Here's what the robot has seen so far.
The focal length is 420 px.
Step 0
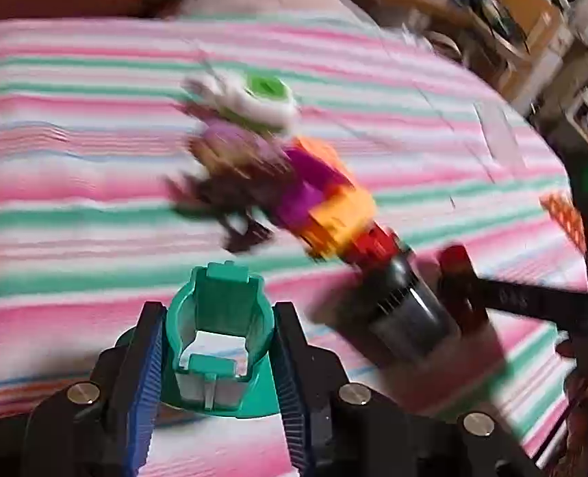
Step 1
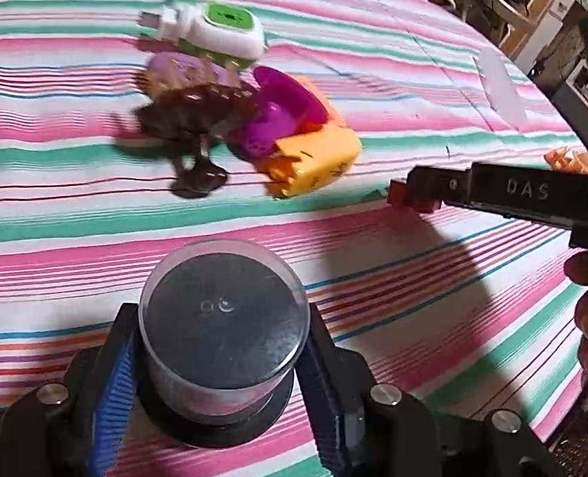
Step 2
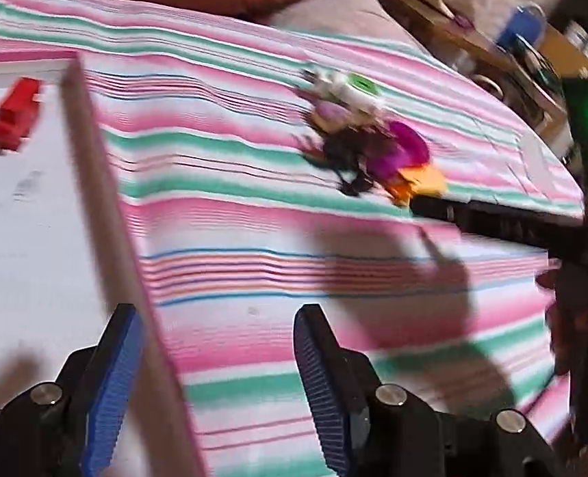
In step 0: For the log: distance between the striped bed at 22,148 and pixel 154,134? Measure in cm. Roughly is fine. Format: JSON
{"result_cm": 10}
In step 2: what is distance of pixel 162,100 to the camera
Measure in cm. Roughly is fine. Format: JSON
{"result_cm": 31}
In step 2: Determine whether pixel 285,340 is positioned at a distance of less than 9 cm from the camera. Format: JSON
{"result": false}
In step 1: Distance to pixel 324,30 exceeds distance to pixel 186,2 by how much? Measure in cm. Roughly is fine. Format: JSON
{"result_cm": 8}
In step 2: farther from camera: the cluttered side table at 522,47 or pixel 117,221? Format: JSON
{"result": "cluttered side table at 522,47"}
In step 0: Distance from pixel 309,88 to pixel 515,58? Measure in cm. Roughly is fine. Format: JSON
{"result_cm": 161}
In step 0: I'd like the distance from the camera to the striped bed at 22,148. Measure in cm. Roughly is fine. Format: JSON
{"result_cm": 23}
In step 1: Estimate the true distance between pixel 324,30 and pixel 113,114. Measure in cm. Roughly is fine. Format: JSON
{"result_cm": 27}
